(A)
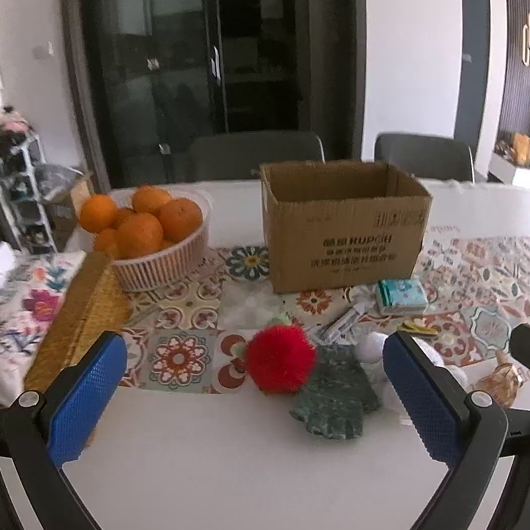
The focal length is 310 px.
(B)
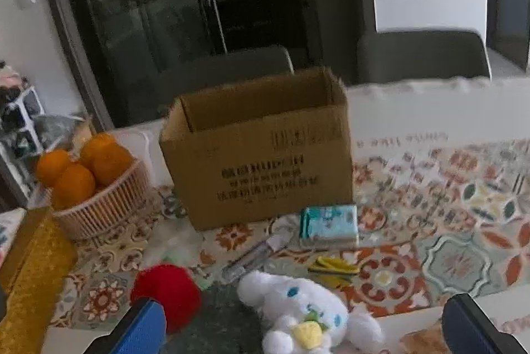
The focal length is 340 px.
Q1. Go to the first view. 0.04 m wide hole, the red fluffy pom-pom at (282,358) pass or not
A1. no

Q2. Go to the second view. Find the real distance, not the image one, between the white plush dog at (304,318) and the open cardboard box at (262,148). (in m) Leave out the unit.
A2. 0.202

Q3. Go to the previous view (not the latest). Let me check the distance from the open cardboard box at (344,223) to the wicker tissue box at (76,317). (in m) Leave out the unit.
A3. 0.349

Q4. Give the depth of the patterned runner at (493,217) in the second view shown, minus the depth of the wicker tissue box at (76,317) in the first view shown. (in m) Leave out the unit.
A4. 0.106

